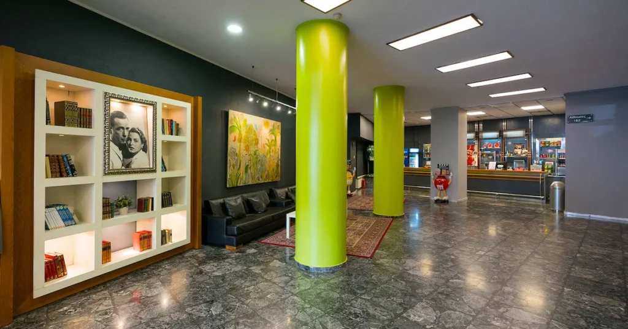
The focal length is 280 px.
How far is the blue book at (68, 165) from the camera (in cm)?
325.7
